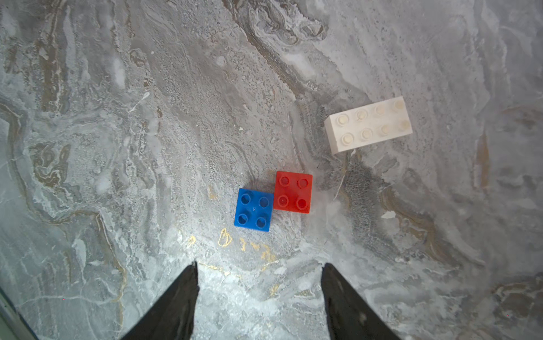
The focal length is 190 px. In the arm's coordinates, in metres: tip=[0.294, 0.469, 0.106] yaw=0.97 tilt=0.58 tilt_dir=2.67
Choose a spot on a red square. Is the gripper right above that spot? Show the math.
Red square: at (293, 191)
Where the gripper would land: (269, 235)
Offset right in the picture ≈ 0.021 m
Offset up in the picture ≈ 0.039 m
Picture right, in the arm's axes = (cos(yaw), sin(yaw)) = (cos(0.97), sin(0.97)) = (0.565, 0.825)
Picture up, in the arm's axes = (-sin(yaw), cos(yaw)) = (-0.825, 0.565)
Move = offset right × picture right + offset up × picture up = 0.021 × (0.565, 0.825) + 0.039 × (-0.825, 0.565) = (-0.020, 0.039) m
New position = tip + move = (0.294, 0.469) + (-0.020, 0.039) = (0.274, 0.508) m
Length of the move = √((-0.020)² + 0.039²) = 0.044 m
Lined up (within 0.02 m)? 0.044 ≥ 0.02, so no
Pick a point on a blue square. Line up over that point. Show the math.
Blue square: at (253, 210)
Where the gripper would land: (269, 235)
Offset right in the picture ≈ -0.014 m
Offset up in the picture ≈ 0.023 m
Picture right, in the arm's axes = (cos(yaw), sin(yaw)) = (cos(0.97), sin(0.97)) = (0.565, 0.825)
Picture up, in the arm's axes = (-sin(yaw), cos(yaw)) = (-0.825, 0.565)
Move = offset right × picture right + offset up × picture up = -0.014 × (0.565, 0.825) + 0.023 × (-0.825, 0.565) = (-0.027, 0.001) m
New position = tip + move = (0.294, 0.469) + (-0.027, 0.001) = (0.267, 0.470) m
Length of the move = √((-0.027)² + 0.001²) = 0.027 m
Lined up before the move (within 0.02 m)? 0.027 ≥ 0.02, so no
